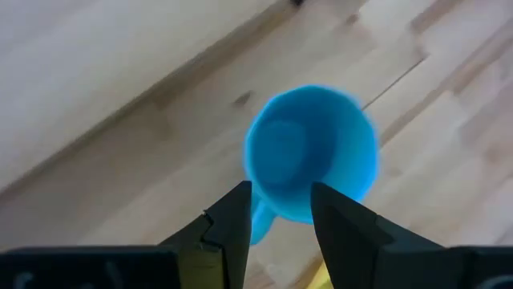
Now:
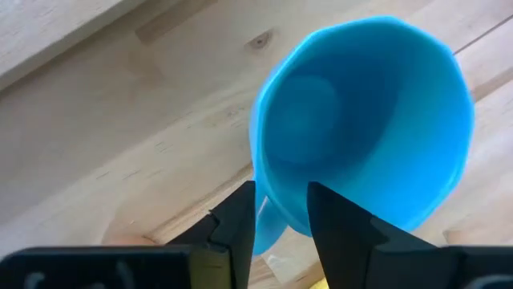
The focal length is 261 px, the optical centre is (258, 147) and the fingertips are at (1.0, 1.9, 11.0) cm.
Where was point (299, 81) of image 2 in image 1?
[274, 124]
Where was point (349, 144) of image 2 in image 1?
[315, 166]
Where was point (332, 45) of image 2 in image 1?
[289, 102]
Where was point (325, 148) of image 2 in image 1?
[298, 170]
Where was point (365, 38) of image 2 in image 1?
[306, 96]
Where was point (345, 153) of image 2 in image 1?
[312, 172]
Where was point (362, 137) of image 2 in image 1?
[322, 159]
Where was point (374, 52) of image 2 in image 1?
[315, 103]
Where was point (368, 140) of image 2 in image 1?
[325, 160]
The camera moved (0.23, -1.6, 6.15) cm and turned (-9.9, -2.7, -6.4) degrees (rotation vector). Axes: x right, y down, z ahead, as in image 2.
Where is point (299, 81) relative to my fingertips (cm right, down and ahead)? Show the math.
Match in image 1: (274, 124)
Lens distortion: small
Without the rotation = (274, 124) rotated by (9.9, 2.7, 6.4) degrees = (292, 80)
Disparity in x = 292 − 299 = -7 px, too small to triangulate
Estimated depth ≈ 16.5 cm
Right of the camera = (x − centre x) × depth / focal length = (299 − 258) × 16.5 / 261 = 2.6 cm
Down from the camera = (y − centre y) × depth / focal length = (81 − 147) × 16.5 / 261 = -4.2 cm
Offset = (right, down, depth) − fingertips = (2.6, -4.2, 16.5) − (1.0, 1.9, 11.0) = (1.6, -6.1, 5.5) cm
If I closed now, would that point be between the fingertips? no
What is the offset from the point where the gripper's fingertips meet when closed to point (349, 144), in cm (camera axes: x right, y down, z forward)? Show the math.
Match in image 1: (315, 166)
Lens distortion: small
Without the rotation = (315, 166) rotated by (9.9, 2.7, 6.4) degrees = (328, 128)
Disparity in x = 328 − 349 = -21 px
Pixels from centre = 328 − 258 = 70 px
Depth = (focal length × move right − pixels from centre × move ahead) / disparity = (261 × 0.23 − 70 × 6.15) / (-21) = (60.03 − 430.5) / (-21) = -370.47 / (-21) = 17.6 cm
Right of the camera = (x − centre x) × depth / focal length = (349 − 258) × 17.6 / 261 = 6.1 cm
Down from the camera = (y − centre y) × depth / focal length = (144 − 147) × 17.6 / 261 = -0.2 cm
Offset = (right, down, depth) − fingertips = (6.1, -0.2, 17.6) − (1.0, 1.9, 11.0) = (5.1, -2.1, 6.6) cm
If I closed now, would that point be between the fingertips? no
